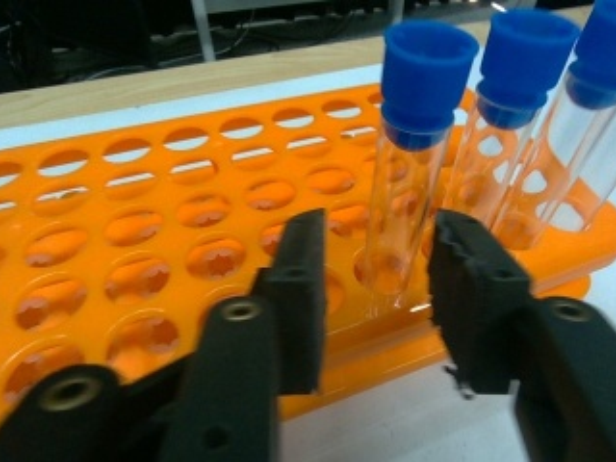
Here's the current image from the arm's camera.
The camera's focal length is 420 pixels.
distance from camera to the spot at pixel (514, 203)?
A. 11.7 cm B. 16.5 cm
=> A.
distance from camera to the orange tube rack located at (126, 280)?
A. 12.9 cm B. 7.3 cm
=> A.
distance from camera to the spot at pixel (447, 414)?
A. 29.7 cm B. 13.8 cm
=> B.
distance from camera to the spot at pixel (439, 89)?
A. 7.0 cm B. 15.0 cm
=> A.
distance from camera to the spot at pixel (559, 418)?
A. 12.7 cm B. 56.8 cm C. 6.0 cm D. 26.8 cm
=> C.
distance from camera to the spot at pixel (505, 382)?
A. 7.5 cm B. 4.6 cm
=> A.
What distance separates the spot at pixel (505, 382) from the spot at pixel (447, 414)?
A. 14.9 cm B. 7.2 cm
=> B.
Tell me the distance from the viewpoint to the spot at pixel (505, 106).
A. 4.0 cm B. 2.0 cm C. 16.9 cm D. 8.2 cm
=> D.
